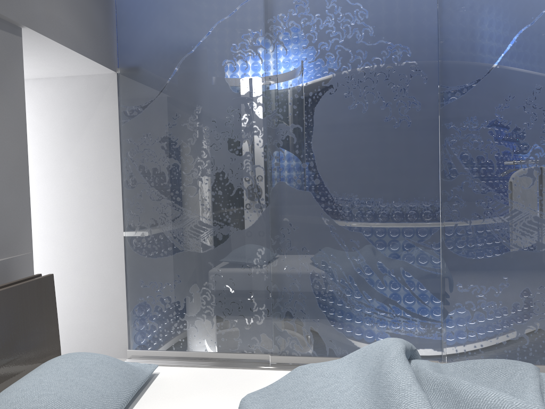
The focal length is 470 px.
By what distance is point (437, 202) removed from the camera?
115 inches

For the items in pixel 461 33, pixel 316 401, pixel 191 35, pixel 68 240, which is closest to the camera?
pixel 316 401

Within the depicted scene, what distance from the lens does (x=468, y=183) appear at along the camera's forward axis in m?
2.86

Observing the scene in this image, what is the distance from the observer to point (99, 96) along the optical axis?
3280 millimetres

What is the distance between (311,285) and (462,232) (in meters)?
0.99

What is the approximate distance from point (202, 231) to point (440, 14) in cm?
202

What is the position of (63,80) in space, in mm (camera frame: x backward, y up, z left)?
(-3317, 870, 1468)

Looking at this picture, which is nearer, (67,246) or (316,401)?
(316,401)

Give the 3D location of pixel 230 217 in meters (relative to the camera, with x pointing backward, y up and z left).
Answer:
(-3.15, -0.08, 0.28)

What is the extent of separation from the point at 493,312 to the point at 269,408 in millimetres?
1913

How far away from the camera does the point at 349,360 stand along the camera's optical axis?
192 cm

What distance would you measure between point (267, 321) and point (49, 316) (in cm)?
144

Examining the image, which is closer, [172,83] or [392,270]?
[392,270]

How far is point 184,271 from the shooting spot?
3.22 meters

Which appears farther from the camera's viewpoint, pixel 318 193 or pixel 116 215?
pixel 116 215

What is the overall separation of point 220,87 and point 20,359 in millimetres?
1969

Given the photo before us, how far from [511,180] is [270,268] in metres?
1.58

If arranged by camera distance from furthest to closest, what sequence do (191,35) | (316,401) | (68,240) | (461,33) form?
1. (68,240)
2. (191,35)
3. (461,33)
4. (316,401)

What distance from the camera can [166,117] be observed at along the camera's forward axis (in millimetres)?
3185

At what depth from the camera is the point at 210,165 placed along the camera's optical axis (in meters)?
3.15

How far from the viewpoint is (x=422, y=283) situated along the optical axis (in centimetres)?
295

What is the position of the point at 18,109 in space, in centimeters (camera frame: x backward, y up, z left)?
(-227, 46, 122)

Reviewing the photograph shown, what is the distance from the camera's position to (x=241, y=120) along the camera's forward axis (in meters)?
3.11
